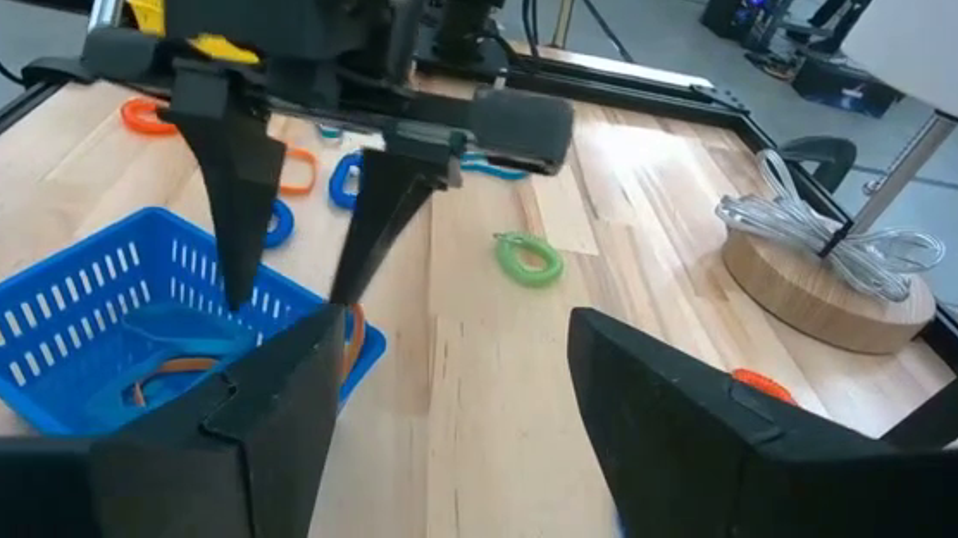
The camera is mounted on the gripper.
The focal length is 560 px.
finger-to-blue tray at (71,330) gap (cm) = 24.7
